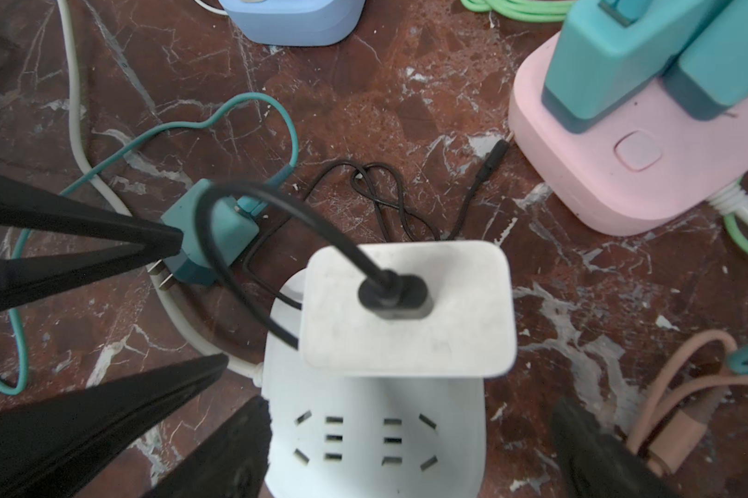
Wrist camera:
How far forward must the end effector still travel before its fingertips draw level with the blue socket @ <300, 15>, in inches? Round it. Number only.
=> 7
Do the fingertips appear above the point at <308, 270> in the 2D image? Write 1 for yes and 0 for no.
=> 0
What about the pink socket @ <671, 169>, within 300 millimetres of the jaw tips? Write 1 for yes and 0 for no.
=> 1
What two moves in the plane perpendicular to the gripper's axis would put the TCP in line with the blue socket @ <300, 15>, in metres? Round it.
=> left 0.06, then up 0.11
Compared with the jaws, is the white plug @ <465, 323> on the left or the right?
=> right
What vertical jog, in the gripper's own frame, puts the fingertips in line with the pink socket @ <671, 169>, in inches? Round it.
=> up 2
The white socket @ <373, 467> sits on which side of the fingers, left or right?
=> left
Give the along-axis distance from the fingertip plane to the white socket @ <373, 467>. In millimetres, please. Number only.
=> 11
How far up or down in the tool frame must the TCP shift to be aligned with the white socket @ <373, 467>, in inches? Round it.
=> down 2
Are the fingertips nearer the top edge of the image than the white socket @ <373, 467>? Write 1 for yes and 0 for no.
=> 1
